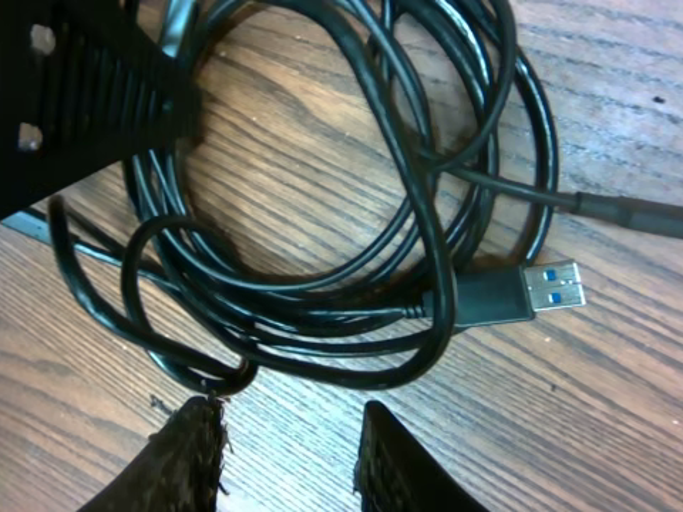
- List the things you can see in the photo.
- I can see a coiled black cable, a USB connector, a black slotted part at the upper left, dark gripper fingers at the bottom, and a wood-grain surface.
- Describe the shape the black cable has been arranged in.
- Loose, roughly circular coils
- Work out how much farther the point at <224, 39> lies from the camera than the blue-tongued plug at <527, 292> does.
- ~3.2 centimetres
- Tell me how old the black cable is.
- I can't tell the cable's age from a photo.
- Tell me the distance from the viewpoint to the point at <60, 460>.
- ~22.4 centimetres
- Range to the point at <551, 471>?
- ~15.8 centimetres
